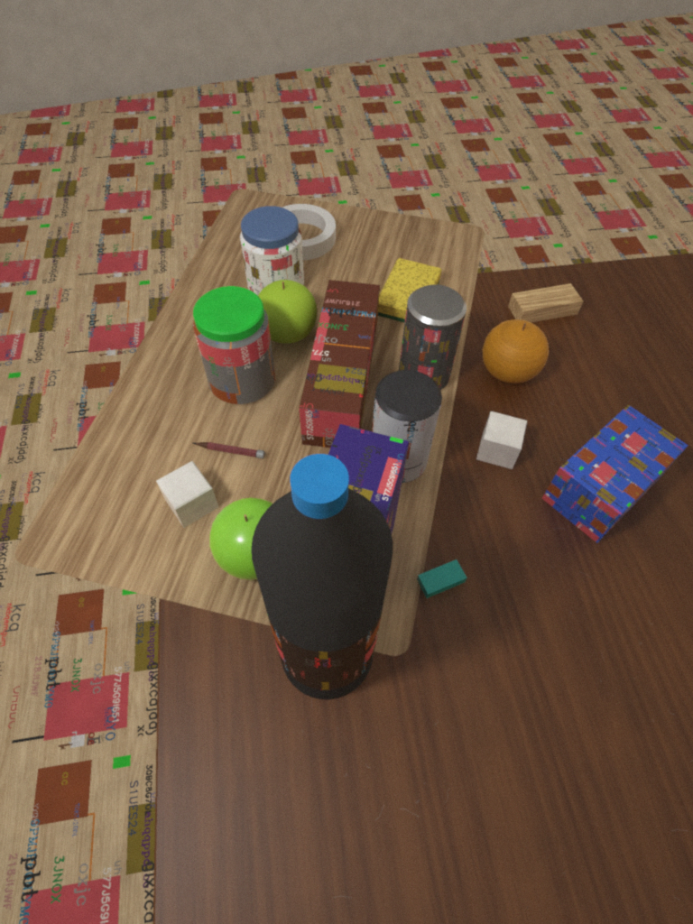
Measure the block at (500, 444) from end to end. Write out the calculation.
Actual size ≈ 5.5 cm
Opposite edges: (496, 463), (508, 416)
Size in pixels = sqrt((508 - 496)^2 + (463 - 416)^2) = 49 px
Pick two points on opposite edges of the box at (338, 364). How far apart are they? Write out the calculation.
Actual size ≈ 6.7 cm
Opposite edges: (311, 360), (369, 369)
Size in pixels = sqrt((369 - 311)^2 + (369 - 360)^2) = 59 px
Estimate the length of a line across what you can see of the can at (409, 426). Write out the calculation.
Actual size ≈ 6.2 cm
Opposite edges: (374, 418), (433, 432)
Size in pixels = sqrt((433 - 374)^2 + (432 - 418)^2) = 61 px
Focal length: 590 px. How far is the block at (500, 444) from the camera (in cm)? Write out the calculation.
Depth = focal length * actual size / size in pixels = 590 * 5.5 / 49 = 66.2 cm
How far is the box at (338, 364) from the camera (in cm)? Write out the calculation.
Depth = focal length * actual size / size in pixels = 590 * 6.7 / 59 = 67.0 cm
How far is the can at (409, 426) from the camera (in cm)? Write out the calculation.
Depth = focal length * actual size / size in pixels = 590 * 6.2 / 61 = 60.0 cm
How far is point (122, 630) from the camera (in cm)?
126.0
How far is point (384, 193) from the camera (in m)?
2.168
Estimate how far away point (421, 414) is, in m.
0.563
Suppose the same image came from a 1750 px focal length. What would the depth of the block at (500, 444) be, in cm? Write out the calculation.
Depth = focal length * actual size / size in pixels = 1750 * 5.5 / 49 = 196.4 cm
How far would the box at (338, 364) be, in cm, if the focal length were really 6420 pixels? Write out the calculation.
Depth = focal length * actual size / size in pixels = 6420 * 6.7 / 59 = 729.1 cm
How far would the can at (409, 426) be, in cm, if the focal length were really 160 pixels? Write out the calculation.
Depth = focal length * actual size / size in pixels = 160 * 6.2 / 61 = 16.3 cm
